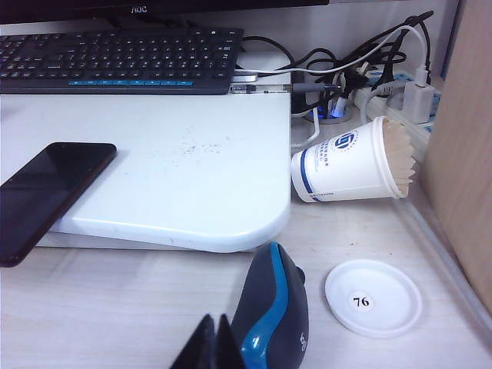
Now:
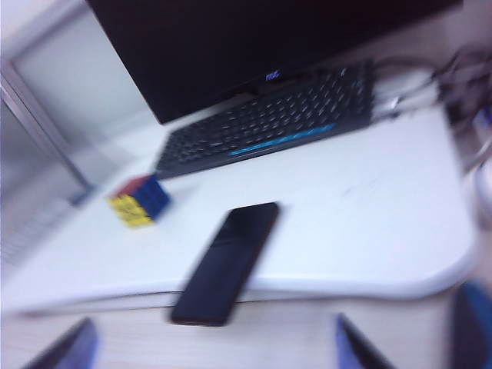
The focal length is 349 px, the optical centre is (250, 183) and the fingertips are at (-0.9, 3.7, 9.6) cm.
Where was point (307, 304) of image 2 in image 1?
[119, 254]
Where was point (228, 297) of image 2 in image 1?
[27, 237]
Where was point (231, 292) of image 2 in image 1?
[31, 231]
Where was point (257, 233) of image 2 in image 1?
[82, 172]
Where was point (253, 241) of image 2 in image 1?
[74, 180]
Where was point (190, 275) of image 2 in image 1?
out of view
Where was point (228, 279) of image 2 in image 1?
[32, 217]
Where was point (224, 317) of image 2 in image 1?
[17, 258]
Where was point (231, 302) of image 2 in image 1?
[29, 242]
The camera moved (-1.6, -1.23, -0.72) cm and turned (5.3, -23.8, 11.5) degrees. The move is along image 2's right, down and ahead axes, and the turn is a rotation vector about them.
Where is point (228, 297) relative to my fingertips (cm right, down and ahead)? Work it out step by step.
Match in image 1: (27, 237)
Lens distortion: small
With the camera's turn undone = (27, 237) rotated by (-5.3, 23.8, -11.5) degrees = (208, 285)
Shift in x = 208 − 228 = -20 px
Pixels from centre = 208 − 250 = -42 px
Depth = (focal length × move right − pixels from centre × move ahead) ÷ shift = (349 × (-1.6) − (-42) × (-0.72)) ÷ (-20) = (-558.4 − 30.24) ÷ (-20) = -588.64 ÷ (-20) = 29.4 cm
Right of the camera = (x − centre x) × depth ÷ focal length = (228 − 250) × 29.4 ÷ 349 = -1.9 cm
Down from the camera = (y − centre y) × depth ÷ focal length = (297 − 183) × 29.4 ÷ 349 = 9.6 cm
From the fingertips = (right, down, depth) − fingertips = (-1.9, 9.6, 29.4) − (-0.9, 3.7, 9.6) = (-1.0, 5.9, 19.8) cm
Between the fingers? no
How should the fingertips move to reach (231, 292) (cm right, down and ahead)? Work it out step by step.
Match in image 1: (31, 231)
Lens distortion: small
With the camera's turn undone = (31, 231) rotated by (-5.3, 23.8, -11.5) degrees = (211, 280)
Shift in x = 211 − 231 = -20 px
Pixels from centre = 211 − 250 = -39 px
Depth = (focal length × move right − pixels from centre × move ahead) ÷ shift = (349 × (-1.6) − (-39) × (-0.72)) ÷ (-20) = (-558.4 − 28.08) ÷ (-20) = -586.48 ÷ (-20) = 29.3 cm
Right of the camera = (x − centre x) × depth ÷ focal length = (231 − 250) × 29.3 ÷ 349 = -1.6 cm
Down from the camera = (y − centre y) × depth ÷ focal length = (292 − 183) × 29.3 ÷ 349 = 9.2 cm
From the fingertips = (right, down, depth) − fingertips = (-1.6, 9.2, 29.3) − (-0.9, 3.7, 9.6) = (-0.7, 5.5, 19.7) cm
Between the fingers? no
